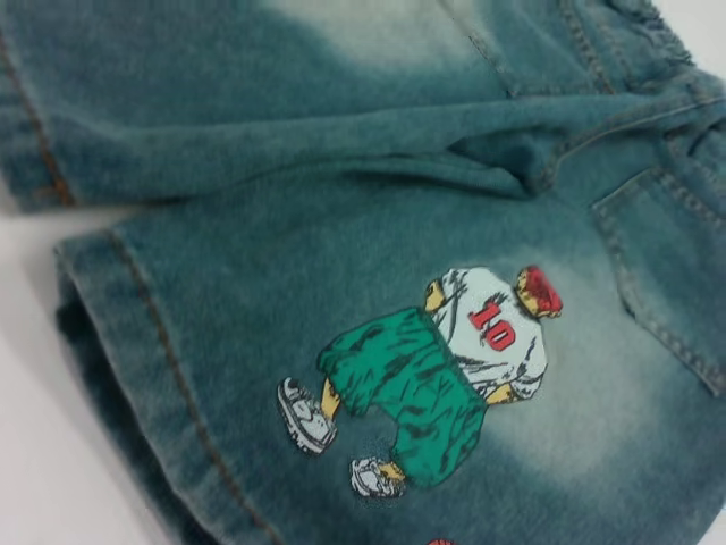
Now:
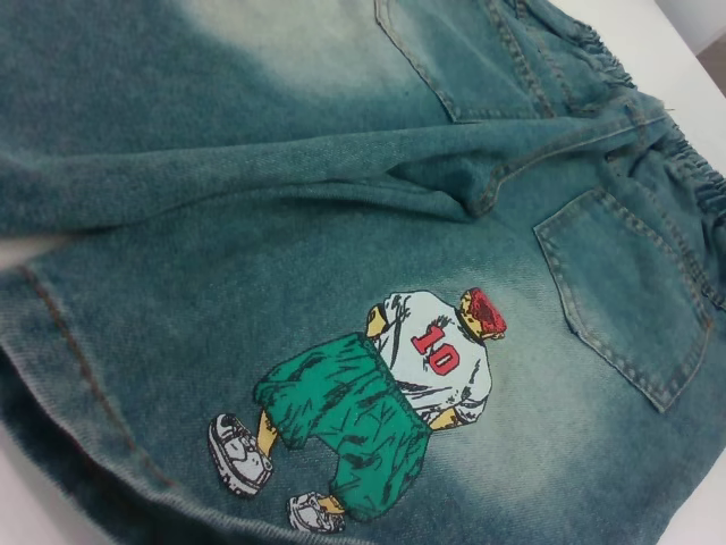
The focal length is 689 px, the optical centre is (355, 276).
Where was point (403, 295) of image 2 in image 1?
[460, 271]
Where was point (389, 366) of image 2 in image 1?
[447, 340]
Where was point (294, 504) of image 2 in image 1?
[356, 467]
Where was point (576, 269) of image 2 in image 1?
[634, 250]
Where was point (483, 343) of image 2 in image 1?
[539, 321]
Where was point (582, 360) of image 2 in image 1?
[638, 341]
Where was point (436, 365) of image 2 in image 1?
[492, 340]
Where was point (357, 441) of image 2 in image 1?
[416, 411]
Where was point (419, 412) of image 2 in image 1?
[475, 386]
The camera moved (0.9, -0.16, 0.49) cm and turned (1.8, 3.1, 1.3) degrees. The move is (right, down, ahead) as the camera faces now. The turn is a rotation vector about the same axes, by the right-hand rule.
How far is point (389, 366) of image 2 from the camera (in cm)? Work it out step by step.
Match in image 1: (447, 340)
Lens distortion: small
Without the rotation = (447, 340) rotated by (-1.8, -3.1, -1.3) degrees = (411, 360)
Parallax in x = 411 − 389 = 22 px
Pixels from centre = 411 − 355 = 56 px
Depth = (focal length × move right − pixels from centre × move ahead) ÷ parallax = (689 × 0.9 − 56 × 0.49) ÷ 22 = (620.1 − 27.44) ÷ 22 = 592.66 ÷ 22 = 26.9 cm
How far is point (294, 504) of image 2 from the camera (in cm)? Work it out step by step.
Match in image 1: (356, 467)
Lens distortion: small
Without the rotation = (356, 467) rotated by (-1.8, -3.1, -1.3) degrees = (323, 491)
Parallax in x = 323 − 294 = 29 px
Pixels from centre = 323 − 355 = -32 px
Depth = (focal length × move right − pixels from centre × move ahead) ÷ parallax = (689 × 0.9 − (-32) × 0.49) ÷ 29 = (620.1 − (-15.68)) ÷ 29 = 635.78 ÷ 29 = 21.9 cm
